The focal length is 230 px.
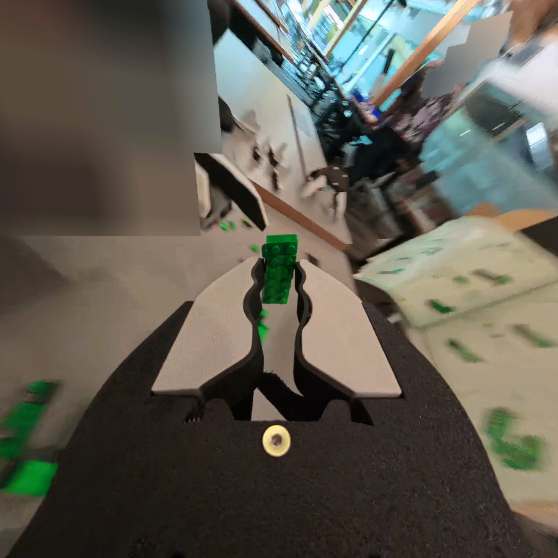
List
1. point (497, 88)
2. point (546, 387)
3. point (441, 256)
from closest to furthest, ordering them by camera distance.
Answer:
point (546, 387)
point (441, 256)
point (497, 88)

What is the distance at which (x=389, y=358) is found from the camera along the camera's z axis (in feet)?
0.236

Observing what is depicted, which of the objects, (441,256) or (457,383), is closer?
(457,383)

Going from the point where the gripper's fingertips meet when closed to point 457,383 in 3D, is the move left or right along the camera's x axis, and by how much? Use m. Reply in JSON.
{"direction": "right", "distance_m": 0.222}

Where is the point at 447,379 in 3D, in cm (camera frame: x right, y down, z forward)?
(21.5, 12.7, 29.8)

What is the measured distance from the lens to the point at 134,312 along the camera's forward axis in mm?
273

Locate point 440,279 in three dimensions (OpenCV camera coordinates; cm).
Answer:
(21.6, 0.0, 31.3)

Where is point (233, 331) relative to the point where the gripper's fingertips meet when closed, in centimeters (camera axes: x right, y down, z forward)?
(-1.6, 2.8, -6.3)

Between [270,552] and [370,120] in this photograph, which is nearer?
[270,552]

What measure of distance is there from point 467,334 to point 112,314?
1.426ft

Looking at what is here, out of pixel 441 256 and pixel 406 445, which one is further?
pixel 441 256

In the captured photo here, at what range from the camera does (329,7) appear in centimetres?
488.6

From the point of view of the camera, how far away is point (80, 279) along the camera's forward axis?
0.255 meters

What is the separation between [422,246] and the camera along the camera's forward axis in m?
0.394

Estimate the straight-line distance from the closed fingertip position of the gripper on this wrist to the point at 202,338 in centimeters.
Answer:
7.6

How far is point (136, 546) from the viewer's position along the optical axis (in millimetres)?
37

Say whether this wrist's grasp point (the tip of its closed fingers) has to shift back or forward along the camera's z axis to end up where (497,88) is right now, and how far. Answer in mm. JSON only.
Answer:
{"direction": "forward", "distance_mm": 3861}

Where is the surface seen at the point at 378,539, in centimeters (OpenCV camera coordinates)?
(1.6, 4.2, 3.8)

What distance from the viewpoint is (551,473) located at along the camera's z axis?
22.8cm

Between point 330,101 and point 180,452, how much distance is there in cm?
570.8

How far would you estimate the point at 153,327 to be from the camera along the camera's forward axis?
27.8 centimetres

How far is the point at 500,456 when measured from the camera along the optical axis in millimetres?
249

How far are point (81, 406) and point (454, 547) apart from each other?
273mm

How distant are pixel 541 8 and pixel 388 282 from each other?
633.5 cm

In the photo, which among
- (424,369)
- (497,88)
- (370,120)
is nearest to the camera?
(424,369)

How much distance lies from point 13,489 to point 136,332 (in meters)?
0.137

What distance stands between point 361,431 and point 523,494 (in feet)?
1.115
